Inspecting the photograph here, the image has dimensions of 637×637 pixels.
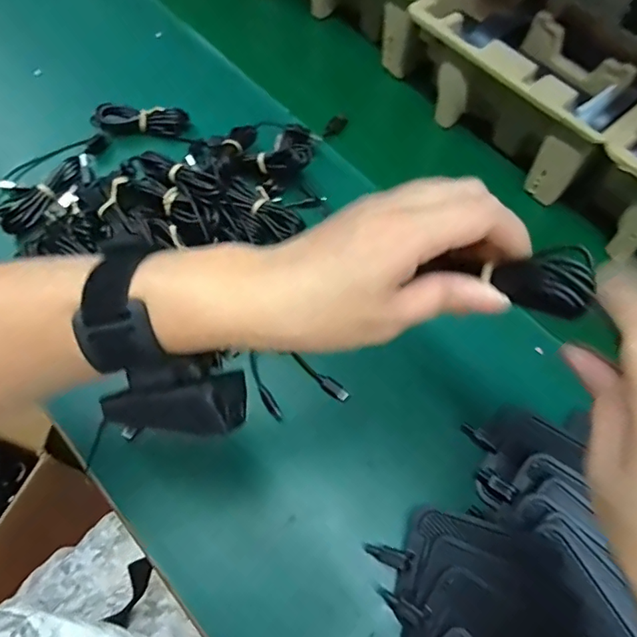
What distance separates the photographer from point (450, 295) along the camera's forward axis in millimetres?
230

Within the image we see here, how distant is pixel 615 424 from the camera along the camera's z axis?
0.660 ft

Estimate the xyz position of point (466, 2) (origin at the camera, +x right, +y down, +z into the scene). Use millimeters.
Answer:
(147, -316, 494)

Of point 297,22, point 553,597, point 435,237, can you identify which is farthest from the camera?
point 297,22

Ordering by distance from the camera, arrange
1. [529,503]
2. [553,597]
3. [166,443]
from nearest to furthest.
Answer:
[553,597] < [529,503] < [166,443]

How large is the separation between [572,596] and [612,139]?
1.112ft

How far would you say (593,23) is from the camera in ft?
1.572

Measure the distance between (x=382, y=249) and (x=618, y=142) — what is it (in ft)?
1.040

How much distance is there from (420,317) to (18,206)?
401mm

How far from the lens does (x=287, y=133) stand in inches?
19.98

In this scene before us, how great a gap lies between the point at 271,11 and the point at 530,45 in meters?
0.355

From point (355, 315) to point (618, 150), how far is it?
0.325 metres

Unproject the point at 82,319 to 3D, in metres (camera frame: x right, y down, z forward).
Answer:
(-0.101, 0.000, 0.225)

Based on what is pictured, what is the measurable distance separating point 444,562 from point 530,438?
0.114 m

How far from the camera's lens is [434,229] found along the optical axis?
0.670 ft

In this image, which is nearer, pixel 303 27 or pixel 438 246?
pixel 438 246

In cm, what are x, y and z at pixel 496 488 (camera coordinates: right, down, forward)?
(12.7, 12.1, 36.8)

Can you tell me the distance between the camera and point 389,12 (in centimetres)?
52.2

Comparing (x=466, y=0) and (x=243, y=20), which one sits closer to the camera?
(x=466, y=0)

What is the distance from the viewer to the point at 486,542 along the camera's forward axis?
0.347m

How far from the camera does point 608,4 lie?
1.787 feet

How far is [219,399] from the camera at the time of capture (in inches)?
9.63

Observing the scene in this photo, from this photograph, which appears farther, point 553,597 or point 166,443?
point 166,443
